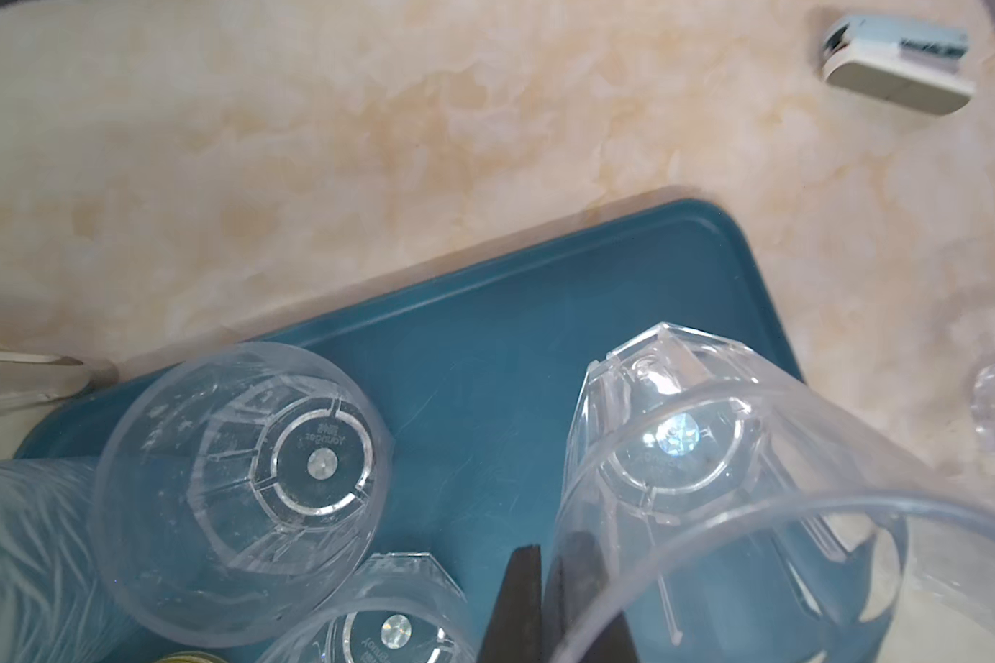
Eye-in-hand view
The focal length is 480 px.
wondering how long the white stapler is
Answer: 3.8 in
Work out how far the white stapler is from the camera's viewpoint.
Answer: 12.7 in
